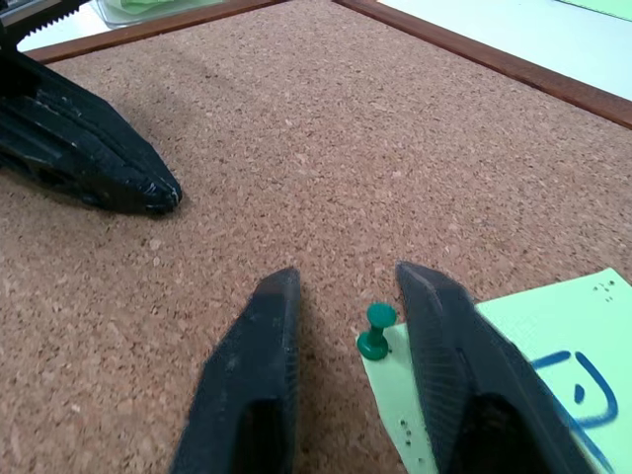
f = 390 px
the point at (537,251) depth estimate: 11 cm
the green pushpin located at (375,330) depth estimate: 9 cm
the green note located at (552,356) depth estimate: 9 cm
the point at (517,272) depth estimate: 11 cm
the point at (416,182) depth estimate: 13 cm
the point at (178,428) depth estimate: 8 cm
